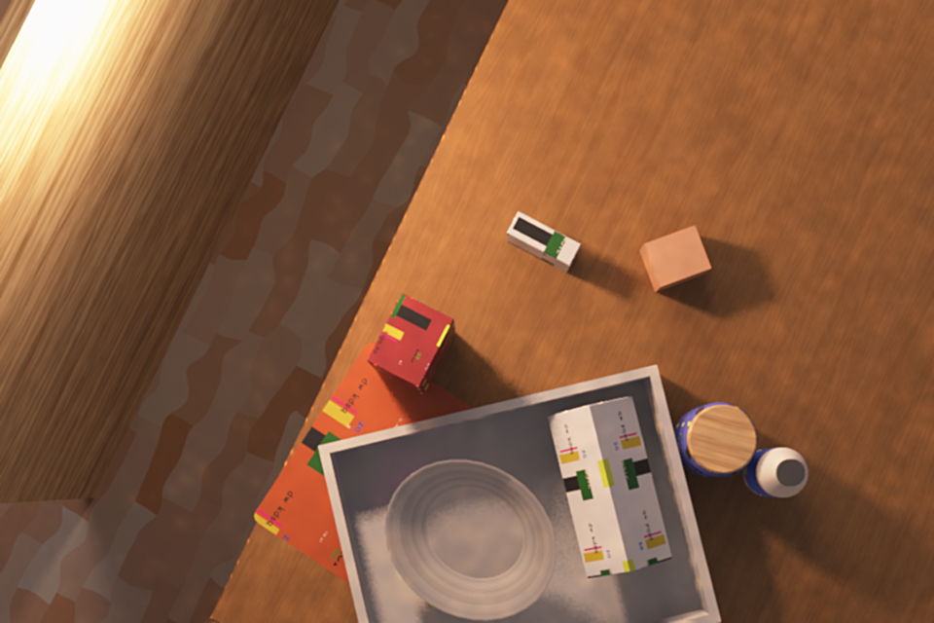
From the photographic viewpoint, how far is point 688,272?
200.4cm

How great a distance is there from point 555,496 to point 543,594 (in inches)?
4.52

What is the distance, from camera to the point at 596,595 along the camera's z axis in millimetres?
2026

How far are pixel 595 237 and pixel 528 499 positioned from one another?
0.35 m

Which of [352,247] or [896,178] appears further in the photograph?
[352,247]

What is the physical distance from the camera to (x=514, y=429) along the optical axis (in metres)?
2.04

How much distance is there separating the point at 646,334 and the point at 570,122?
272 mm

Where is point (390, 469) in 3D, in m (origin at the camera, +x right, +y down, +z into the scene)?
(-0.091, 0.187, 2.042)

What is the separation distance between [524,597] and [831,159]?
64.3 cm

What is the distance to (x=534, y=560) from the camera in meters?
1.94

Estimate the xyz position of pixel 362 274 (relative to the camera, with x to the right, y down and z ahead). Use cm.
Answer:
(-17.1, -6.1, 281.1)

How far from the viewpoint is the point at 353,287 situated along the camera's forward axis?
9.217 ft

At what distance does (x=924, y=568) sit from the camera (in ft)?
6.66

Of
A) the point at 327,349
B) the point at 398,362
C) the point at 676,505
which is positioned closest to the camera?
the point at 398,362

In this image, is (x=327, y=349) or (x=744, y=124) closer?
(x=744, y=124)

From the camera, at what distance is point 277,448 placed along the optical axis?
2.79 meters

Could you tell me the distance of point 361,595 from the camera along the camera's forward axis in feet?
6.42
